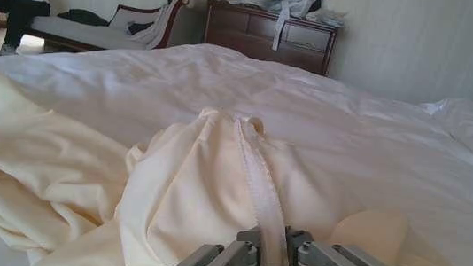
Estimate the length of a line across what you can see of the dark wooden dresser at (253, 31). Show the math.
Physical size ≈ 114.2 cm
Edge pixels: (207, 20), (331, 51)
Apparent size = √((331 - 207)² + (51 - 20)²) = 128 px
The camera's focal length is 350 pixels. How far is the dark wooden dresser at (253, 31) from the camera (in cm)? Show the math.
Distance = focal length × physical size / apparent size = 350 × 114.2 / 128 = 312.3 cm
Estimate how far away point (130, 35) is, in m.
3.393
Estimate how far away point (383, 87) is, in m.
3.377
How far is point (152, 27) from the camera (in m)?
3.134
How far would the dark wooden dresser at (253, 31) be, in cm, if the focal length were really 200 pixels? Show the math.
Distance = focal length × physical size / apparent size = 200 × 114.2 / 128 = 178.4 cm
